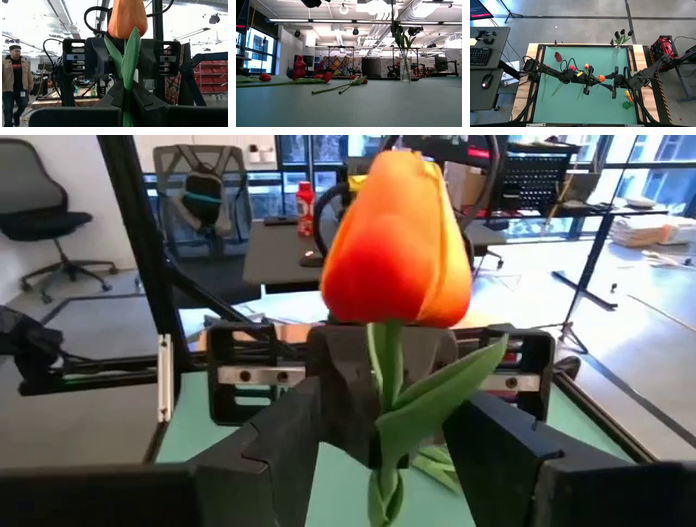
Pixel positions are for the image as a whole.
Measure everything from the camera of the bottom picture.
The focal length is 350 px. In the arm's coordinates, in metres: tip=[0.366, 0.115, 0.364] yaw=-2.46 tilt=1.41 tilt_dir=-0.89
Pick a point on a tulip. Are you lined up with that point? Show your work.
Tulip: at (397, 239)
Where the gripper would land, going straight down: (389, 390)
Gap right in the image ~ 0.001 m
Gap up in the image ~ 0.001 m
Image right, in the arm's axes = (cos(yaw), sin(yaw)) = (cos(-2.46), sin(-2.46)) = (-0.777, -0.630)
Image up, in the arm's axes = (-sin(yaw), cos(yaw)) = (0.630, -0.777)
Move = gap right * image right + gap up * image up = 0.001 * (-0.777, -0.630) + 0.001 * (0.630, -0.777) = (0.000, -0.001) m
Goal = tip + move = (0.366, 0.115) + (0.000, -0.001) = (0.366, 0.114) m
Length of the move = sqrt(0.000**2 + (-0.001)**2) = 0.001 m
Lined up (within 0.02 m)? 0.001 < 0.02, so yes
